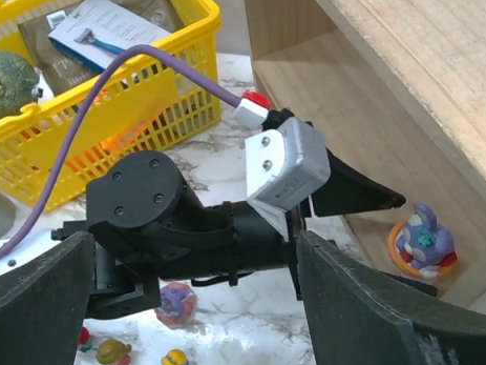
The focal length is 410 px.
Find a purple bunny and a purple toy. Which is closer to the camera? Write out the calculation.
Purple bunny: pixel (425, 244), depth ≈ 30.4 cm
Purple toy: pixel (178, 299), depth ≈ 58.1 cm
Comparison: 30.4 < 58.1
Closer to the camera: purple bunny
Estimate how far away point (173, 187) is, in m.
0.258
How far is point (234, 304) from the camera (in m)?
0.603
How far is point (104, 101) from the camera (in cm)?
60.3
